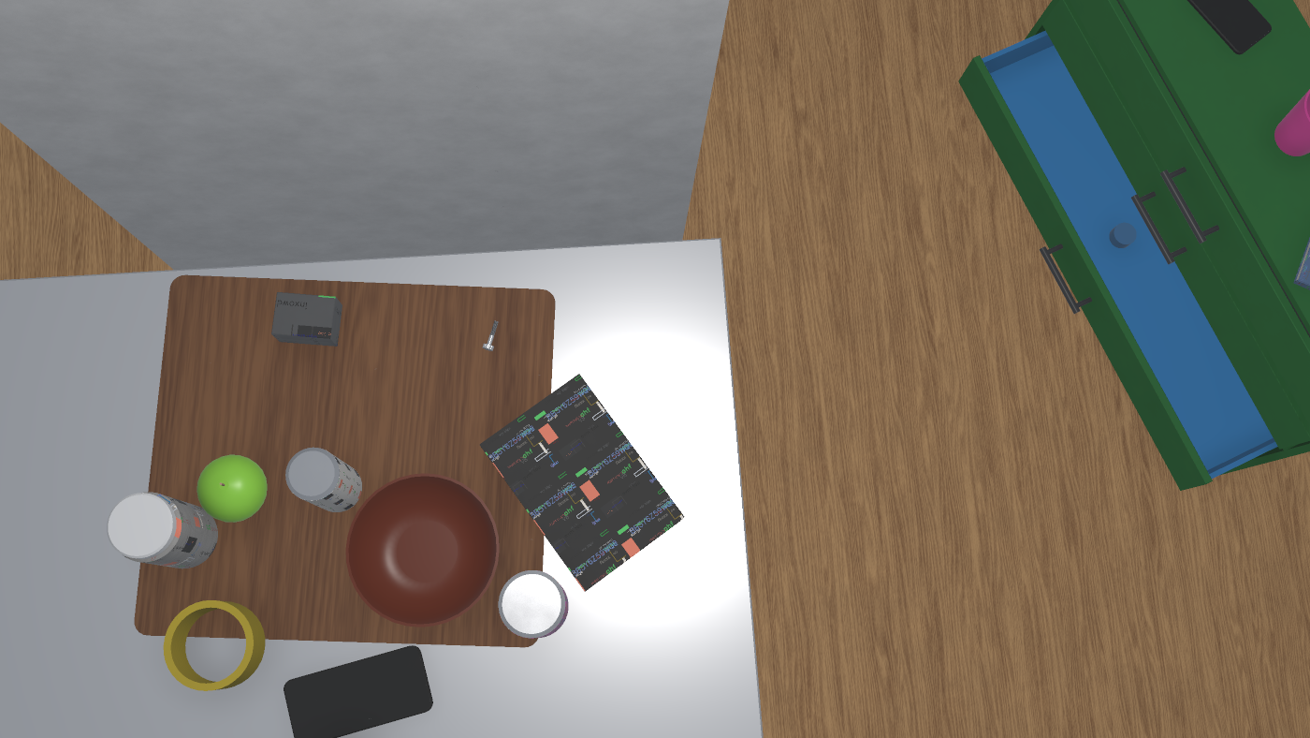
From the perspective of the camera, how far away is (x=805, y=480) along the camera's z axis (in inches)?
91.12

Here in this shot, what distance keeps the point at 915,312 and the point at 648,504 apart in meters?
1.10

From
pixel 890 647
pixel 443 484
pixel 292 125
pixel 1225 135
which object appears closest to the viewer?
pixel 443 484

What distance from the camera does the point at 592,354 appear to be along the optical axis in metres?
1.48

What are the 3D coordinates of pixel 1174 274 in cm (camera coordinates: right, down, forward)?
(85.2, -15.4, 217.1)

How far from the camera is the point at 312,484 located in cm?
130.5

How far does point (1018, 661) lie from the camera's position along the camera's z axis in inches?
89.23

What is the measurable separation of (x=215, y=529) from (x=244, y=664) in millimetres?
152

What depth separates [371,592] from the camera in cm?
139.3

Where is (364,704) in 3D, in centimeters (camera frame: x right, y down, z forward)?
(-30.4, 35.1, 138.7)

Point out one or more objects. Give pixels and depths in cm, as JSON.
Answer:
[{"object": "jar", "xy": [161, 530], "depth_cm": 127.5}]

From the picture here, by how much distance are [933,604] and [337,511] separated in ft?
3.98

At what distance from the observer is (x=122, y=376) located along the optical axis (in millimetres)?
1454

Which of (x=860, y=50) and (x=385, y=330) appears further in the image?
(x=860, y=50)

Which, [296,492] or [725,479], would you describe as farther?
[725,479]

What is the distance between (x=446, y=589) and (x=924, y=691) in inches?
44.18

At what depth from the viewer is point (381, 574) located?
1412 mm

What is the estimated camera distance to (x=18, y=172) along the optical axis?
2.37 meters
